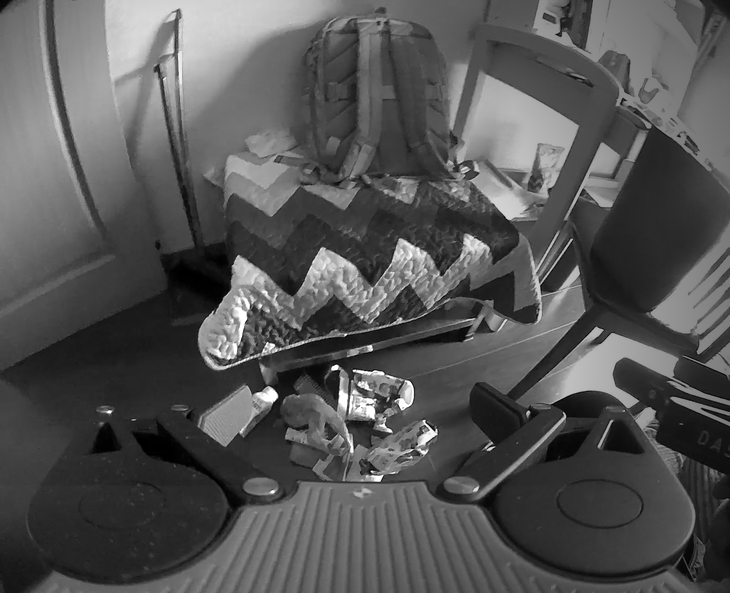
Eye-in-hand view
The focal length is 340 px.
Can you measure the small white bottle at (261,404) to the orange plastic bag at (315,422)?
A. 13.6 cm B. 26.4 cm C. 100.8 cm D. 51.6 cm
A
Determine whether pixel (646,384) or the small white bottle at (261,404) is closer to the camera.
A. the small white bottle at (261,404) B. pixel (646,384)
B
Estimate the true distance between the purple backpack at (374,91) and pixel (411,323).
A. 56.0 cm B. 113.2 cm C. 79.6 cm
A
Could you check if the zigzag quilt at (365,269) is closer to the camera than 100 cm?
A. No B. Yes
B
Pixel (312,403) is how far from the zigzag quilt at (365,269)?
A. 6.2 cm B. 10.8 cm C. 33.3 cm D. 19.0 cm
C
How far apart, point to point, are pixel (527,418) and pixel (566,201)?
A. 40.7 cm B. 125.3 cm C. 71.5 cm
C
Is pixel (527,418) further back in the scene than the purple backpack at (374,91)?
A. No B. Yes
A
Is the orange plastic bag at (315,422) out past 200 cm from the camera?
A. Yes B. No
B
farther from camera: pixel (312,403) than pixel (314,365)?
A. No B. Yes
A
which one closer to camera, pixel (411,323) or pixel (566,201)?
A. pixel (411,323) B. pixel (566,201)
B
